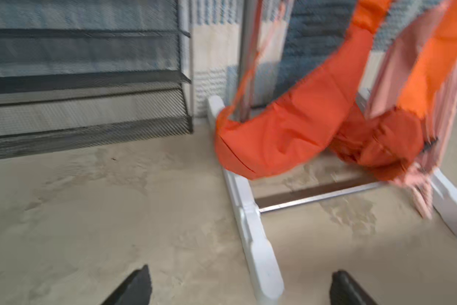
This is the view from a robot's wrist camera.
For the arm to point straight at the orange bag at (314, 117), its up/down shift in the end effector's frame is 0.053 m down.
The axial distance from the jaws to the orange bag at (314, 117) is 0.298 m.
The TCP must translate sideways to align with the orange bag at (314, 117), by 0.112 m right.
